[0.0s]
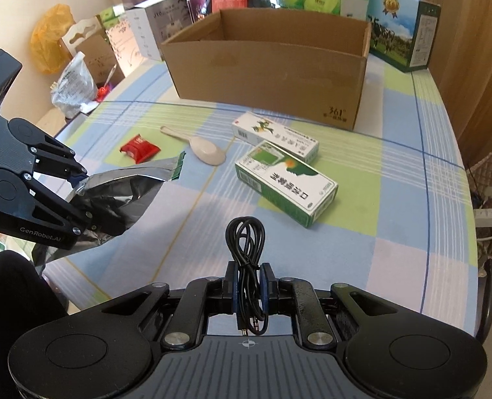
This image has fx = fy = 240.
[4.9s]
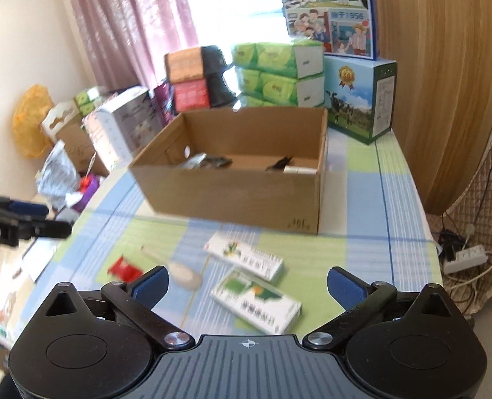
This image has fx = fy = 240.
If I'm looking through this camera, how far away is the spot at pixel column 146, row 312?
approx. 6.6 centimetres
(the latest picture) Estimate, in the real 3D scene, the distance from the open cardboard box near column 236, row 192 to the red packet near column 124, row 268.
approx. 23.7 centimetres
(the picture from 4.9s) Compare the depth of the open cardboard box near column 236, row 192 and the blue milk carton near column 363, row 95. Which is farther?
the blue milk carton
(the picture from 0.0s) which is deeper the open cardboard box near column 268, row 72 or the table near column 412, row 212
the open cardboard box
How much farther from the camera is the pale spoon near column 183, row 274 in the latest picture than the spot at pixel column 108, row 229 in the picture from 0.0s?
16.4 centimetres
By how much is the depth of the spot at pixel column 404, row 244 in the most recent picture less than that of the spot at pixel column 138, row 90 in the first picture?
17.1 centimetres
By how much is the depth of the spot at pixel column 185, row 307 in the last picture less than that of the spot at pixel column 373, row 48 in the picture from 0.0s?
14.6 centimetres
